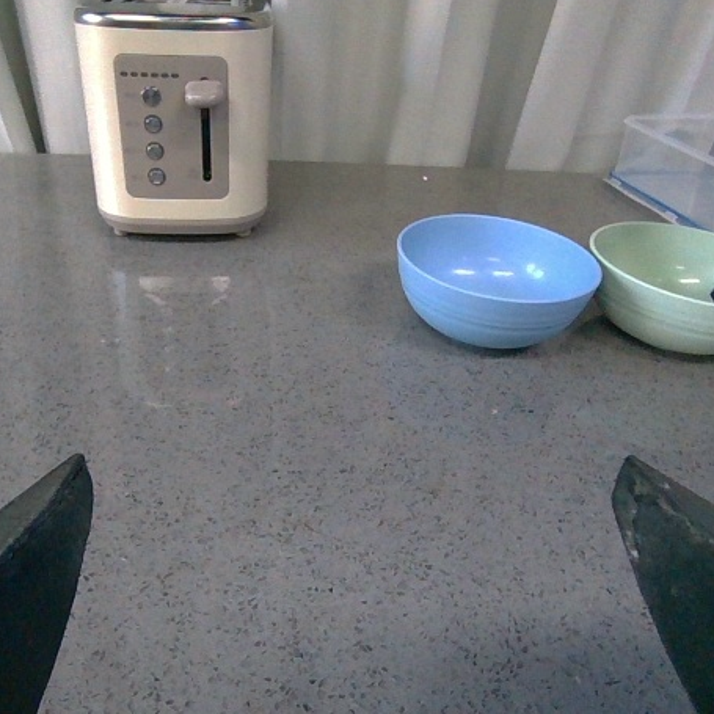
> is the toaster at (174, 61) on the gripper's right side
No
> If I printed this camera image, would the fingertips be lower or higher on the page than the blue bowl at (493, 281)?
Lower
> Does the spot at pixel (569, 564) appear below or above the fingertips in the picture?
Below
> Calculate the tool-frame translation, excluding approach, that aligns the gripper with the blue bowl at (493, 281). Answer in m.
Right by 0.148 metres, down by 0.126 metres
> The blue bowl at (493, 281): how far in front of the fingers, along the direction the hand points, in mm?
Around 359 millimetres
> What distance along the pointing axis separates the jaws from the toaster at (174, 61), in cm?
Around 42.8 centimetres
